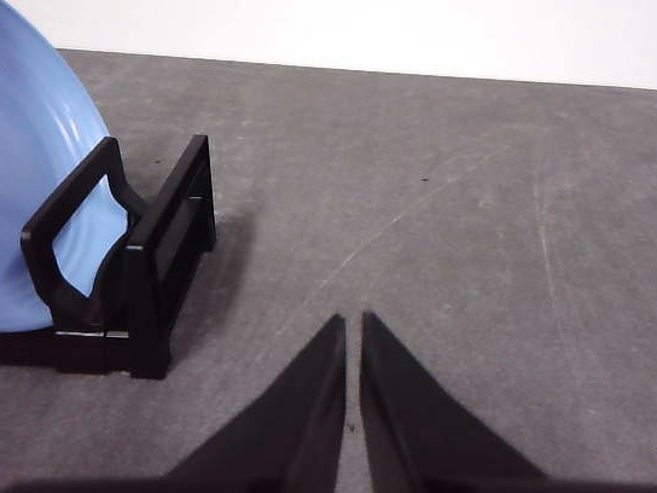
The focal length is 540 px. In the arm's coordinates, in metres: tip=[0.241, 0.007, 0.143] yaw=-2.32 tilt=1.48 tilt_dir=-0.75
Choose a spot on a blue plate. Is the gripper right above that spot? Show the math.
Blue plate: pixel (29, 121)
Going straight down, the gripper lands: below the image
Error right in the image ≈ -0.192 m
Error up in the image ≈ 0.214 m
Image right, in the arm's axes = (cos(yaw), sin(yaw)) = (cos(-2.32), sin(-2.32)) = (-0.681, -0.732)
Image up, in the arm's axes = (-sin(yaw), cos(yaw)) = (0.732, -0.681)
Move = error right × image right + error up × image up = -0.192 × (-0.681, -0.732) + 0.214 × (0.732, -0.681) = (0.287, -0.005) m
Goal = tip + move = (0.241, 0.007) + (0.287, -0.005) = (0.528, 0.002) m
Length of the move = √(0.287² + (-0.005)²) = 0.287 m
Lined up (within 0.02 m)? 0.287 ≥ 0.02, so no
